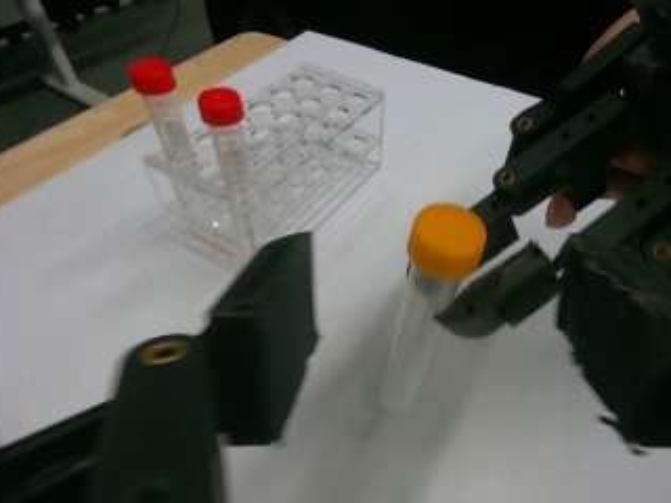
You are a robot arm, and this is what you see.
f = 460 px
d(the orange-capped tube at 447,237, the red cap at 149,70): 8 inches.
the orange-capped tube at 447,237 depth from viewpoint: 5 inches.
